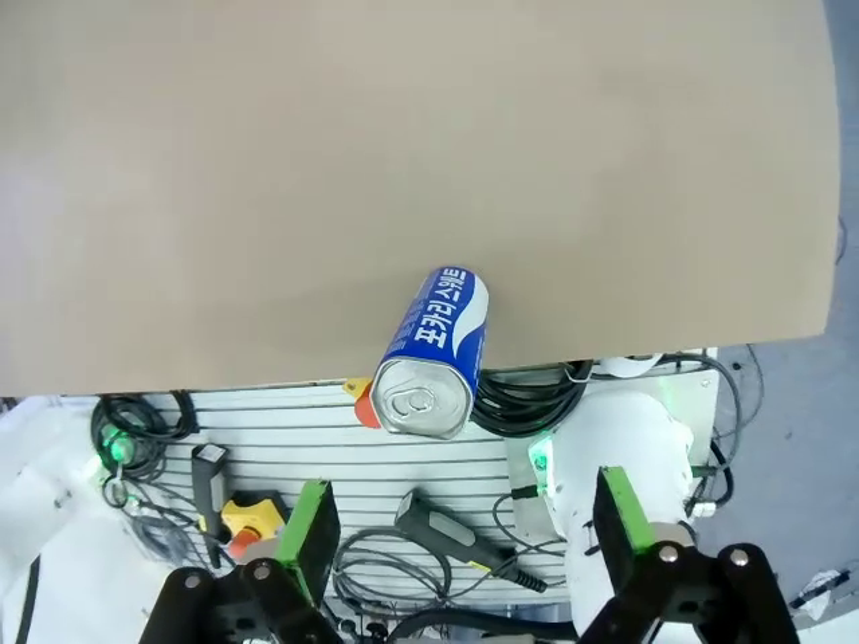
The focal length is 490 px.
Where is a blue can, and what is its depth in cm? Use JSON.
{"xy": [434, 352], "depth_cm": 22.3}
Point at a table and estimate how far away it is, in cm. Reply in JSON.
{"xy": [403, 160], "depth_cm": 29.2}
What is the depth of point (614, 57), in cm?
24.2
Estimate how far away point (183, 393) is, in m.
0.573
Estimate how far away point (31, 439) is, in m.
0.625
